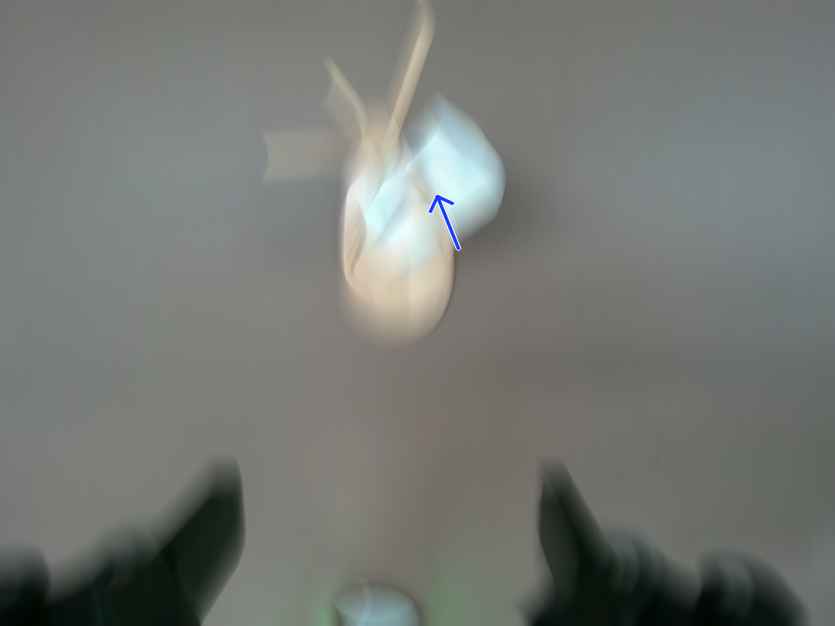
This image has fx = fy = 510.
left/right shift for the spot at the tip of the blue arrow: Right: 22mm.
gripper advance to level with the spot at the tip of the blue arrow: 233mm.
